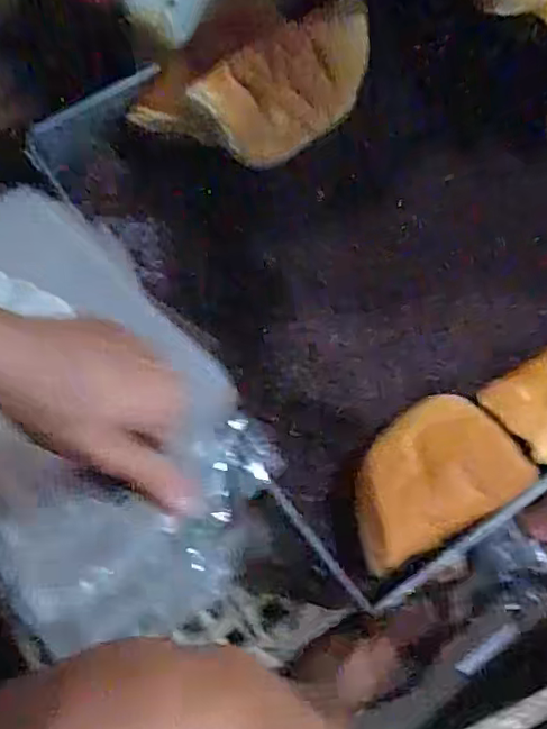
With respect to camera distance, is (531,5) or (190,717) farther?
(531,5)

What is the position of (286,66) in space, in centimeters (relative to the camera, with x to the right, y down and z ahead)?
(0.9, -21.0, 49.5)

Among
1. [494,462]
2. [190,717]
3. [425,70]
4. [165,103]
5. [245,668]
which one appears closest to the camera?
[190,717]

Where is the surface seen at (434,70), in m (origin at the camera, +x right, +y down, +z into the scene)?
(0.137, -0.251, 0.601)

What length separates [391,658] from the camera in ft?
1.909

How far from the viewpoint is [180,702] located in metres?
0.243

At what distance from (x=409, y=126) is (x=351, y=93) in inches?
4.76

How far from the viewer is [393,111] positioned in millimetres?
626

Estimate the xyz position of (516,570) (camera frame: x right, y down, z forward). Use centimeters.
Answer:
(23.6, 20.0, 66.9)

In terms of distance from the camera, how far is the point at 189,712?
24.0 centimetres

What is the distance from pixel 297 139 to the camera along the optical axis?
1.786 ft

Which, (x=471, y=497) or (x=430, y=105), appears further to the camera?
(x=430, y=105)

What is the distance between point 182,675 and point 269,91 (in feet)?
1.328

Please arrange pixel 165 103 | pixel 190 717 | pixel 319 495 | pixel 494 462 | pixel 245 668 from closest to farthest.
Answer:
pixel 190 717, pixel 245 668, pixel 494 462, pixel 319 495, pixel 165 103

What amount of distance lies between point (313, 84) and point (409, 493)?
0.300m

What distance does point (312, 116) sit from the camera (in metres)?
0.528

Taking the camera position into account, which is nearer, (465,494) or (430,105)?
(465,494)

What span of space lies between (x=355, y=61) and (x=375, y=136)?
0.459 feet

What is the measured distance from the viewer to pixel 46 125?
1.800 ft

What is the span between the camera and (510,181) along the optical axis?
588mm

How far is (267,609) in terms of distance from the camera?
460 millimetres

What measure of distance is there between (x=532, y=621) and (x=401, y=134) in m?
0.474

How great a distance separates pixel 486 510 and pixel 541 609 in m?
0.301
